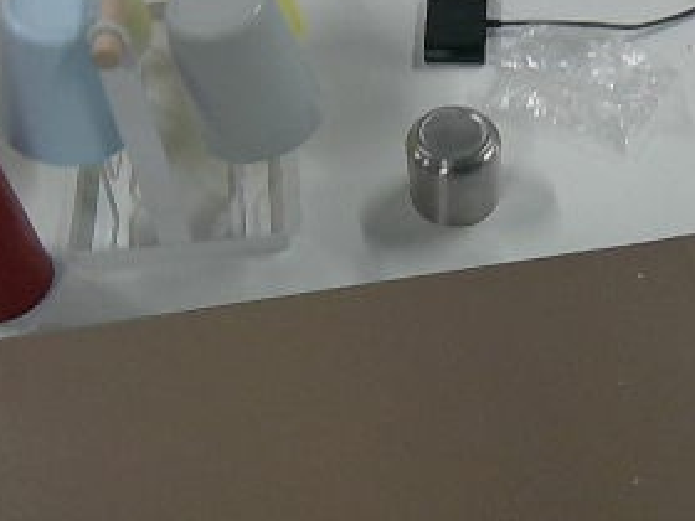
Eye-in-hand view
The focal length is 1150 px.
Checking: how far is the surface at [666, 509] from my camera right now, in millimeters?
451
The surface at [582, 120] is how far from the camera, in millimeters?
700
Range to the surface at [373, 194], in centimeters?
68.0
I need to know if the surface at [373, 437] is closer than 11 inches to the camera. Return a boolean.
False
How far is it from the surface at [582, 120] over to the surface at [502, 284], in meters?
0.215
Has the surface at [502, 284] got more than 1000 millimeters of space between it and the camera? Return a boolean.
False
